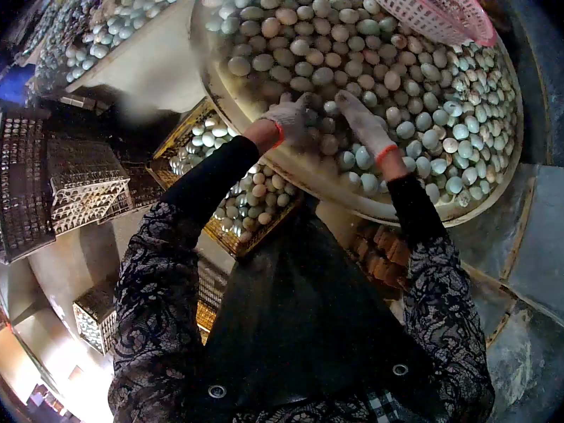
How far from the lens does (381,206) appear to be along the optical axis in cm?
37.9

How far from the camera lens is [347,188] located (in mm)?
414

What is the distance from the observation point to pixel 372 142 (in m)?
0.336

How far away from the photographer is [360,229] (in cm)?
113.6

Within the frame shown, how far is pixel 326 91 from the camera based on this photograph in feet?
1.329

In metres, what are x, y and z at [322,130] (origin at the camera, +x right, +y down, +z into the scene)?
(0.084, -0.169, 0.421)

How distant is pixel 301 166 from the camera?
40.8 centimetres

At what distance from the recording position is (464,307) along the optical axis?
169 mm

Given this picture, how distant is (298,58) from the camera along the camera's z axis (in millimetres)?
388

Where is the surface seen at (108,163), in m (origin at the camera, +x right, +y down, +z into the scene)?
(-0.749, -0.214, 0.689)

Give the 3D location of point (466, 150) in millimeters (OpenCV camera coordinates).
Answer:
(457, -156, 374)

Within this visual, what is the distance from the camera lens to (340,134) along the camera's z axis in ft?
1.391
